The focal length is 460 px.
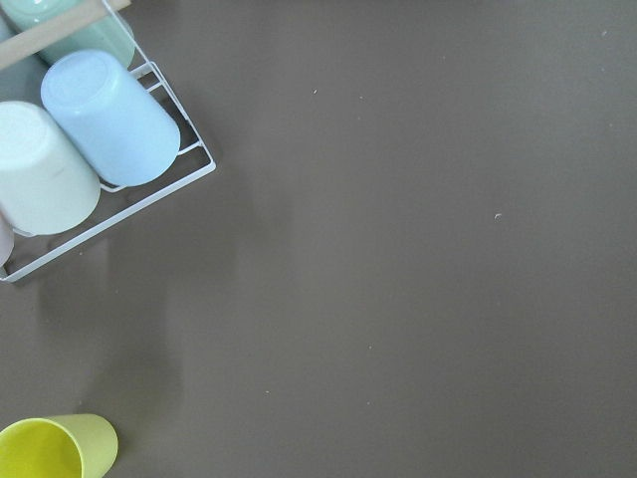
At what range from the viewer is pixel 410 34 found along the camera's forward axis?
0.485m

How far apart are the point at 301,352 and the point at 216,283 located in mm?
102

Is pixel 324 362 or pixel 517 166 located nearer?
pixel 324 362

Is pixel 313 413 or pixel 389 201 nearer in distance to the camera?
pixel 313 413

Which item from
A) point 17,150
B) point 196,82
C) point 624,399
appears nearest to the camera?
point 17,150

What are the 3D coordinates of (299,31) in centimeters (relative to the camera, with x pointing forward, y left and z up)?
(48.8, 2.1, 22.2)

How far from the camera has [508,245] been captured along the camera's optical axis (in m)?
0.439

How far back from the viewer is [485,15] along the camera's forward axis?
1.601 feet

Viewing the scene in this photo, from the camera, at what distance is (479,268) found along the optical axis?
436 millimetres

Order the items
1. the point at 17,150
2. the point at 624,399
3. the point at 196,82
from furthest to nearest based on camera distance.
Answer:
the point at 196,82
the point at 624,399
the point at 17,150

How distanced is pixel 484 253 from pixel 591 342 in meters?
0.123

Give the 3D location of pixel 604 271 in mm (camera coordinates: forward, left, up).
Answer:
(433, -268, -28)

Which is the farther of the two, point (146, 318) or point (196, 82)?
point (196, 82)

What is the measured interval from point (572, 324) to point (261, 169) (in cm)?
32.7

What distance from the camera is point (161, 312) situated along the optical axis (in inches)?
17.01

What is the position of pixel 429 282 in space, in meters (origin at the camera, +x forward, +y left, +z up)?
(0.434, -0.103, -0.038)

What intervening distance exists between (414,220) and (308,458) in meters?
0.237

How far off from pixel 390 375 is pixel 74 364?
289 mm

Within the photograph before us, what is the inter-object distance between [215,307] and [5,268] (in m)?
0.207

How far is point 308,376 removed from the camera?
418 millimetres

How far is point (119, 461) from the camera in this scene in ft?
1.334

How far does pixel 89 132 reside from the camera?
319 mm

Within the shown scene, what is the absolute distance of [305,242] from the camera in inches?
17.44
